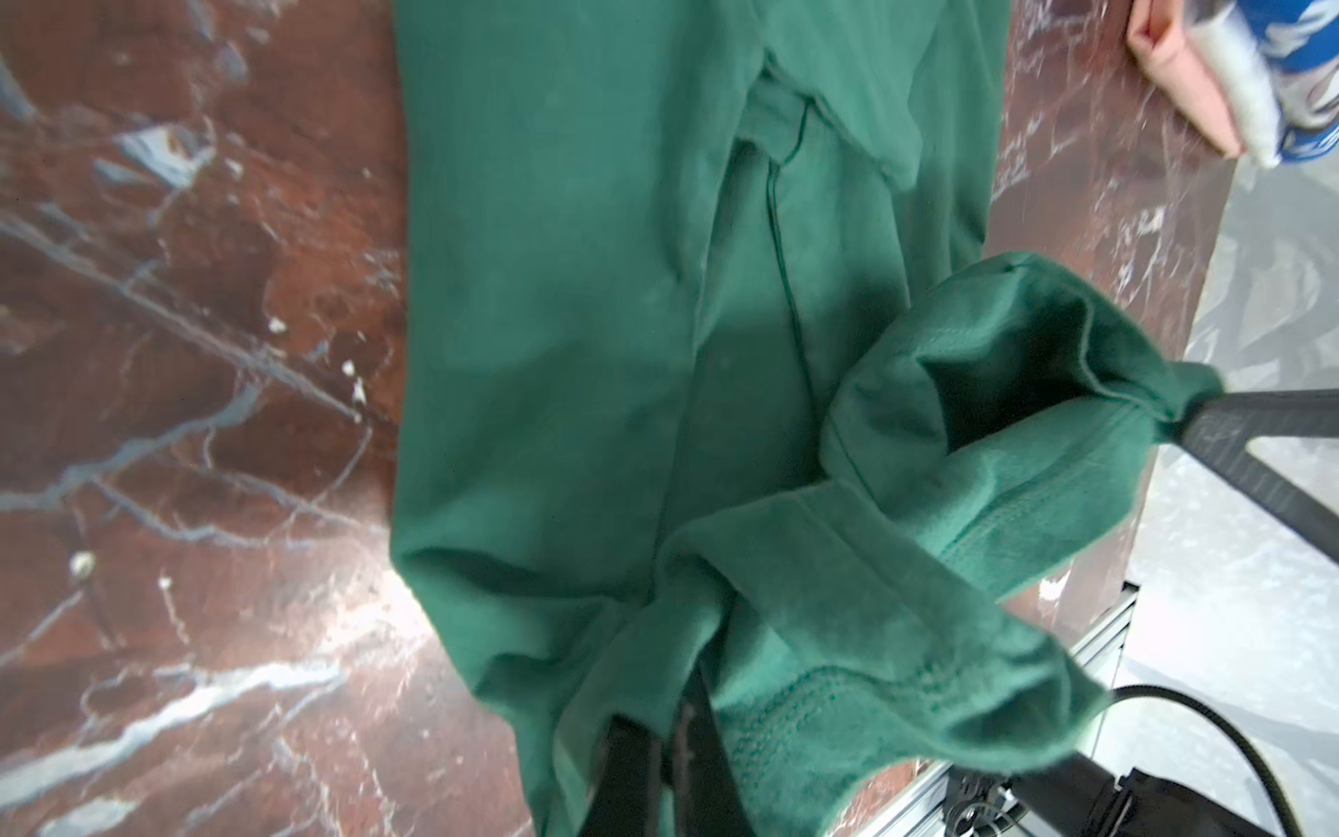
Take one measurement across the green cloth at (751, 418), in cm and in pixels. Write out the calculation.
Actual span ≈ 24.0 cm
Edges: (404, 418), (1177, 418)
Span in the image = 1177 - 404 = 773 px
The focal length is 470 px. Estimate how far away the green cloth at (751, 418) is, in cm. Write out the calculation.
Depth = focal length · actual span / span in the image = 470 · 24.0 / 773 = 14.6 cm
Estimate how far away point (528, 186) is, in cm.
12.0
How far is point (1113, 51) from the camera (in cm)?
27.4
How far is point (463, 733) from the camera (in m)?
0.148
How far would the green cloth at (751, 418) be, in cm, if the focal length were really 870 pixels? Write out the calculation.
Depth = focal length · actual span / span in the image = 870 · 24.0 / 773 = 27.0 cm
